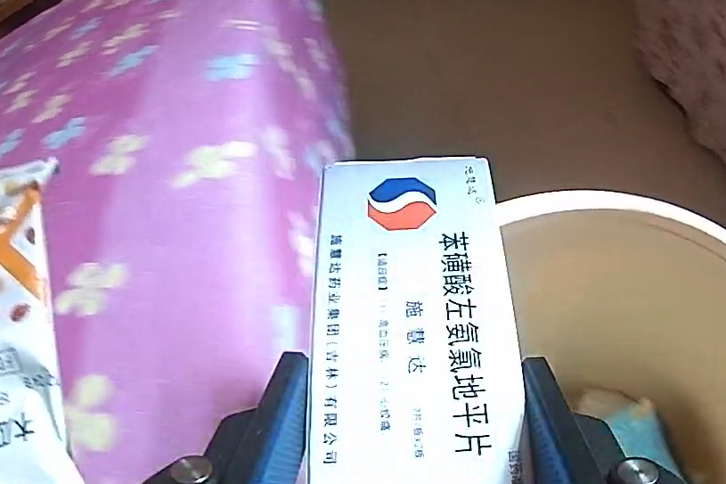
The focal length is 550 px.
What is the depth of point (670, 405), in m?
0.368
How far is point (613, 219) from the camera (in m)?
0.302
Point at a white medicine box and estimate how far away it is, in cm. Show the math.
Position in the image: (421, 396)
Edges: (308, 413), (525, 414)
Size in the image = √((525 − 308)² + (414 − 413)²) = 217 px
Physical size ≈ 4.3 cm
Depth = focal length × physical size ÷ size in the image = 550 × 4.3 ÷ 217 = 10.9 cm
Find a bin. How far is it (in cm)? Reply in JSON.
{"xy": [725, 336], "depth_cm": 28.7}
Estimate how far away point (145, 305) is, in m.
0.220
